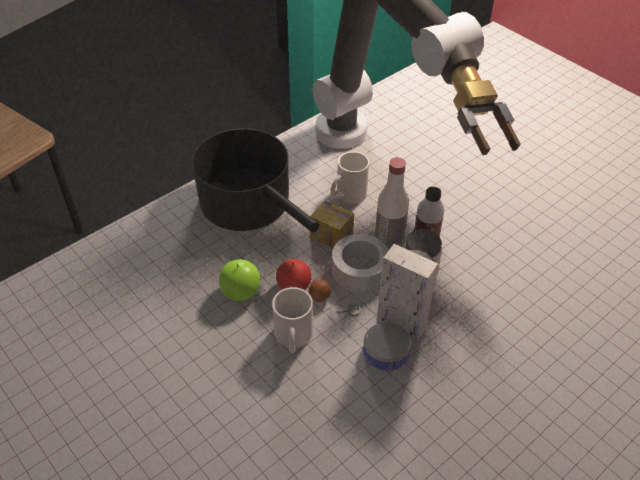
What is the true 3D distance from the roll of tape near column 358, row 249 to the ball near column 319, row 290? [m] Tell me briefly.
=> Somewhere around 0.14 metres.
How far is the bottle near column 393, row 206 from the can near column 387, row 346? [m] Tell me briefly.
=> They're about 0.26 metres apart.
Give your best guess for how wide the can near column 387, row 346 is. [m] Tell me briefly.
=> Somewhere near 0.08 metres.
